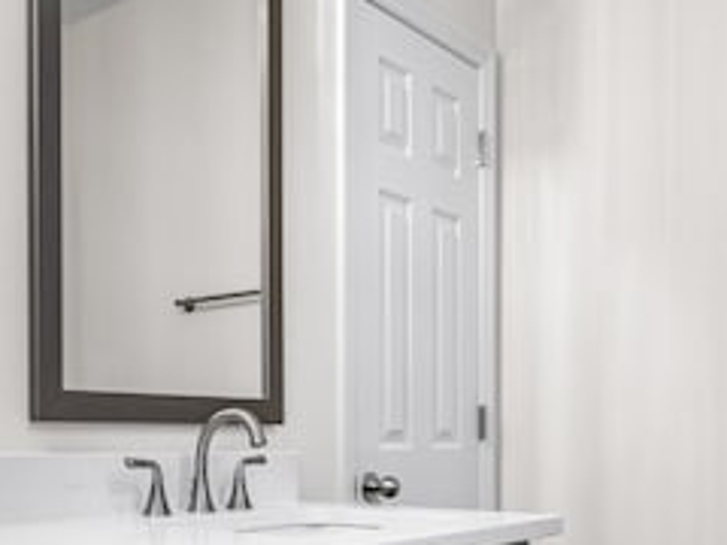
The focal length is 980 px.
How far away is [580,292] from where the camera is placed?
2.72m

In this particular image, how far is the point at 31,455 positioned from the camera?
4.50 feet

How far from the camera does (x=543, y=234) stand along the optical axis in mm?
2798

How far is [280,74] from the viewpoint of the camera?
209 centimetres

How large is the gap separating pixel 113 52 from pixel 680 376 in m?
1.58

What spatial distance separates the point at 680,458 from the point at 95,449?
5.03 feet

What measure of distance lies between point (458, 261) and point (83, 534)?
1592mm

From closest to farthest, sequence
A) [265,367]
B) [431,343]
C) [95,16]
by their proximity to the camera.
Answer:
[95,16], [265,367], [431,343]

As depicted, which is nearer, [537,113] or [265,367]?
[265,367]

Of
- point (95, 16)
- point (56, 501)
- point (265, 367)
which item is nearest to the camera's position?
point (56, 501)

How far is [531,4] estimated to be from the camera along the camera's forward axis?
9.54 ft

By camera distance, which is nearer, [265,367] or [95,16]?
[95,16]

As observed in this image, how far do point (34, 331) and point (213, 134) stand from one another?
0.62 metres

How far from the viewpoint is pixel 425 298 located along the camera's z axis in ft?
8.15

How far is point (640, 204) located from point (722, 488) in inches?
28.5

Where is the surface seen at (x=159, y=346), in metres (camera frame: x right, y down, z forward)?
(-0.37, 0.13, 1.72)

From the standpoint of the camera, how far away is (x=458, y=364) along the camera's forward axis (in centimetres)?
261

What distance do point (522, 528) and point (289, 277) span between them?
765mm

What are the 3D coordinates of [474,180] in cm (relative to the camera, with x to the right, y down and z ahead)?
(28, -23, 278)

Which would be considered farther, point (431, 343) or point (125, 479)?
point (431, 343)

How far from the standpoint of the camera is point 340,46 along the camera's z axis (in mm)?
2247

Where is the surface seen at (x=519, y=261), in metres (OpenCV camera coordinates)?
(0.40, -0.02, 2.82)

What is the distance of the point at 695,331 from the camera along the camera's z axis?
2534 millimetres
